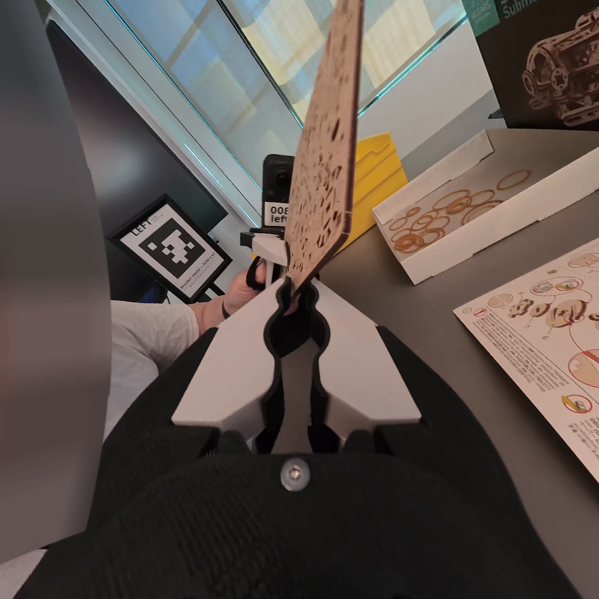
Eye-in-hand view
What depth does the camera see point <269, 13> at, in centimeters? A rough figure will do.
~205 cm
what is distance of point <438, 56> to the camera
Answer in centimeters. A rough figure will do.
~208 cm
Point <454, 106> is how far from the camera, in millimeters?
~2228 mm
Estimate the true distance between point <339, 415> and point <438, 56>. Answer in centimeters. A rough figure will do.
~308 cm
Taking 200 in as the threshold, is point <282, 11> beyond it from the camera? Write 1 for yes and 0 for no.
0
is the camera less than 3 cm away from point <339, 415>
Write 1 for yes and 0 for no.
0
